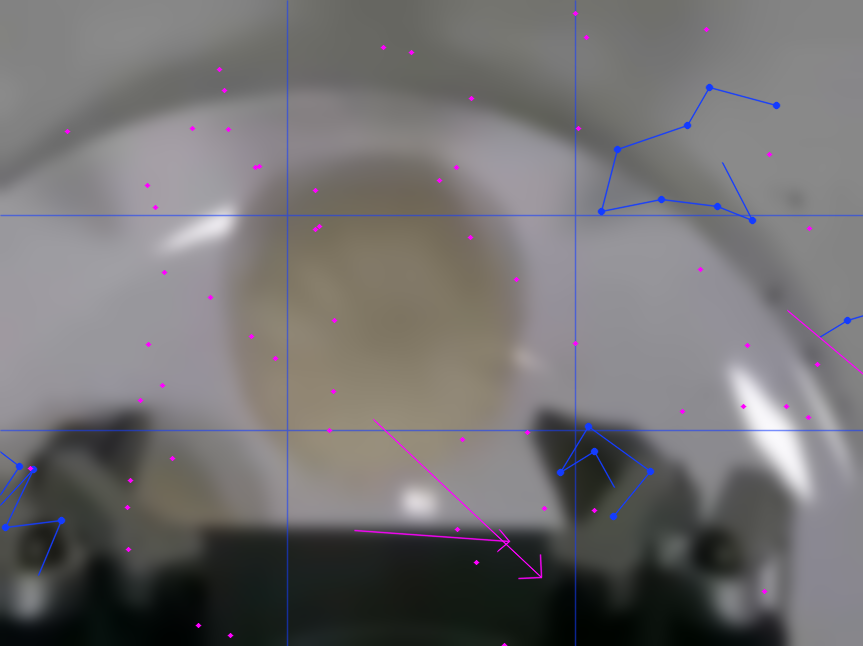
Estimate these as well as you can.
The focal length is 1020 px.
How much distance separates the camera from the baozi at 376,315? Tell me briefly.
Along the camera's viewing axis, the baozi at 376,315 is 30 cm out.
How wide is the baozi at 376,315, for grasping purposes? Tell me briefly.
For the baozi at 376,315, the width is 9 cm.
